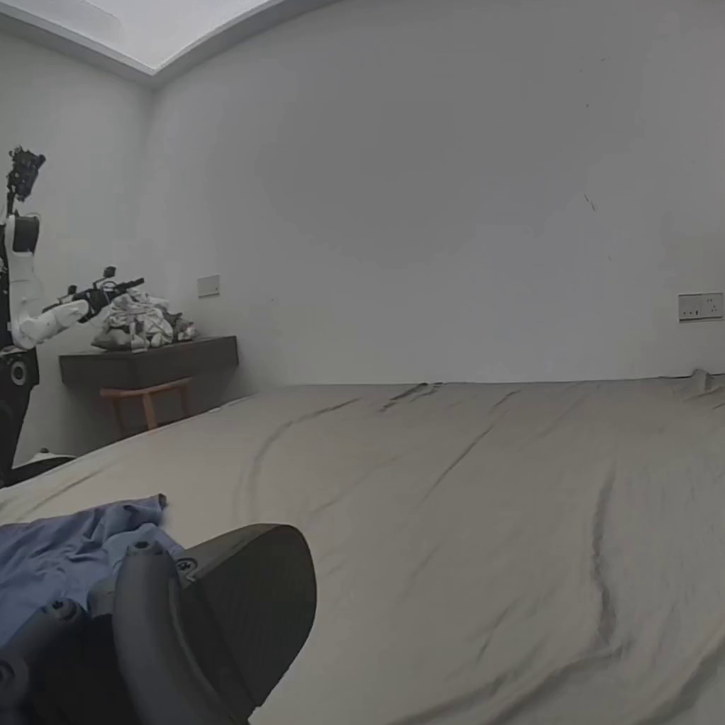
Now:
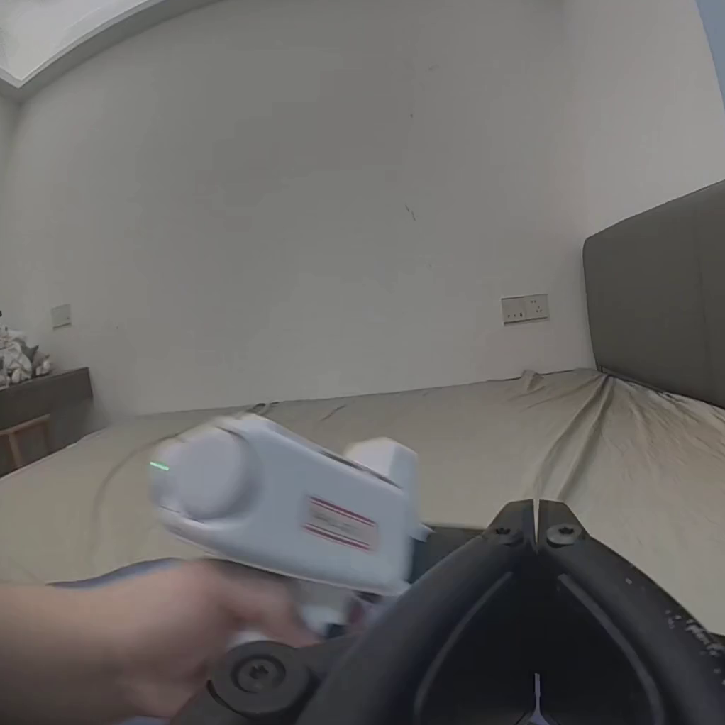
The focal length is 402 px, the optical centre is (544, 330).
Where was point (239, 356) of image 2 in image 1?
[403, 335]
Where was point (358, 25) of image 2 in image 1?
[520, 15]
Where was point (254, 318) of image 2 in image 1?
[422, 299]
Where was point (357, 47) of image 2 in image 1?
[523, 36]
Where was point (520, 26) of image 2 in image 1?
[684, 19]
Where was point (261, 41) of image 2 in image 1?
[419, 29]
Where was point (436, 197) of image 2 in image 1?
[614, 189]
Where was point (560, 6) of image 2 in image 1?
[719, 0]
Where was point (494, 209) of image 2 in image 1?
[672, 204]
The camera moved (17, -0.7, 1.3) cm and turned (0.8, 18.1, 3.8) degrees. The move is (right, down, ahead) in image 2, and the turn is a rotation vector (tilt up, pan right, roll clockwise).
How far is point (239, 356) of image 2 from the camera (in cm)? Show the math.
Match in image 1: (403, 335)
Lens distortion: too large to triangulate
Estimated depth ~ 121.5 cm
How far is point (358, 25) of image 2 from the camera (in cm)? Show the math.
Match in image 1: (520, 15)
Lens distortion: too large to triangulate
Estimated depth ~ 123.7 cm
